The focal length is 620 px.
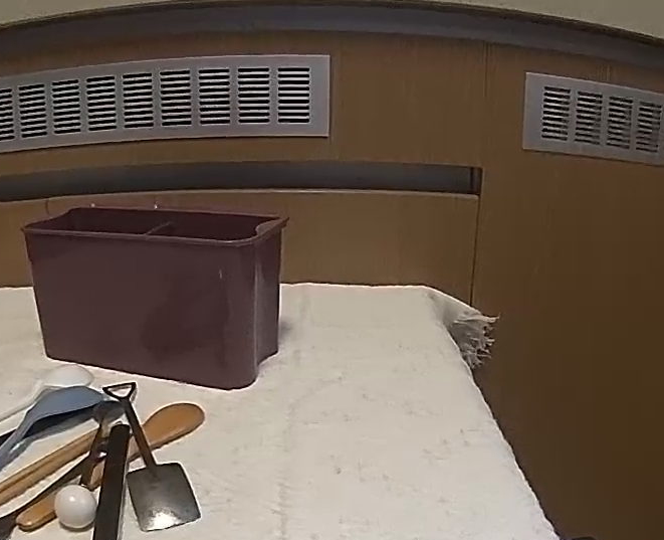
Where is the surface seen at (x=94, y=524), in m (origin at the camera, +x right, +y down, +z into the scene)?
(-0.113, 0.119, 0.261)

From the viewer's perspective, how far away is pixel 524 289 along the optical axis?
2.093ft

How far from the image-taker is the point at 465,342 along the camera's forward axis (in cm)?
63.7

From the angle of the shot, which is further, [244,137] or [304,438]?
[244,137]

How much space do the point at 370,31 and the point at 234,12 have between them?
0.418 feet

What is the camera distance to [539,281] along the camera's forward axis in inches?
25.01

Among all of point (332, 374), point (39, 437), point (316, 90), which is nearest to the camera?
point (39, 437)

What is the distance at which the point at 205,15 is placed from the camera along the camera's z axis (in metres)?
0.546

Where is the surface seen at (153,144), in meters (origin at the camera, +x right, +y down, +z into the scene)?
(-0.171, -0.126, 0.579)

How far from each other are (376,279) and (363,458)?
1.013 ft

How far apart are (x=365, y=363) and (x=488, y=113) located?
0.953 feet

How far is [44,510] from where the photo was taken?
10.66 inches

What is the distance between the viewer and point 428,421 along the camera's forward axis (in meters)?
0.376

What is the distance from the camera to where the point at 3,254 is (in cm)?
60.4

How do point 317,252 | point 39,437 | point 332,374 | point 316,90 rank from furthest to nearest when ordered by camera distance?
point 317,252, point 316,90, point 332,374, point 39,437

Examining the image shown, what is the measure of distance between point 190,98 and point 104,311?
0.816 feet

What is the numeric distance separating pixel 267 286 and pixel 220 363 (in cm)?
6.4

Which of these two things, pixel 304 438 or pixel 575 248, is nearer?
pixel 304 438

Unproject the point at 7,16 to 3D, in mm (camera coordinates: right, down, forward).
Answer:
(-305, -258, 508)

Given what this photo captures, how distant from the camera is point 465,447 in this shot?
13.71 inches

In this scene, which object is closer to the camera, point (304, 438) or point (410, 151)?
point (304, 438)

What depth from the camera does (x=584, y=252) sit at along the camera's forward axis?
62.8 centimetres

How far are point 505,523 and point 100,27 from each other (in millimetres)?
543
